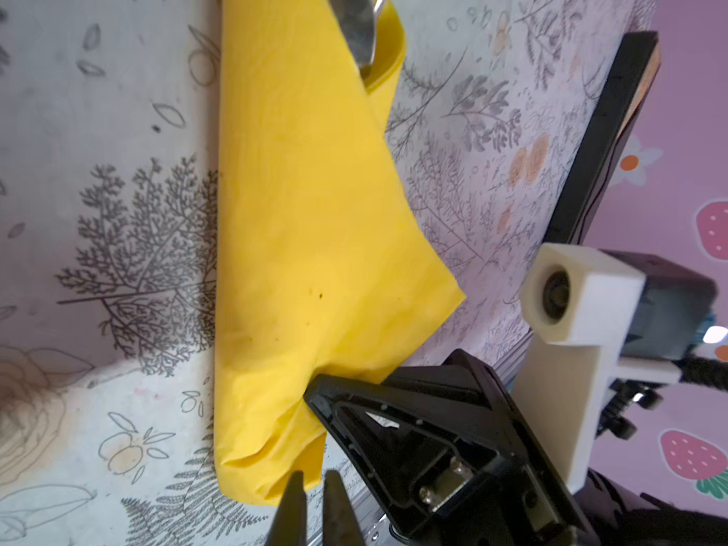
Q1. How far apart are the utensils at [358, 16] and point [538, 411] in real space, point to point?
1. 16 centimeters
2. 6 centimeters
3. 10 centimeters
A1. 1.

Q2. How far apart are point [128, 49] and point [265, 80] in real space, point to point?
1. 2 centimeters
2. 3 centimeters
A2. 2.

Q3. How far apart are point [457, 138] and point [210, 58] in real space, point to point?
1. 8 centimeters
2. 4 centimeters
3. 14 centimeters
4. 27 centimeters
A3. 3.

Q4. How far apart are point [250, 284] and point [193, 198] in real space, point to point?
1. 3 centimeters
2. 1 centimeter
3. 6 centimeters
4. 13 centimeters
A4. 1.

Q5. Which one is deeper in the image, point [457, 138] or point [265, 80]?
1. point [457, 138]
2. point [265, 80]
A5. 1.

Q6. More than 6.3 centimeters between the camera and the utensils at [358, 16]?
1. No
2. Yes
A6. 2.

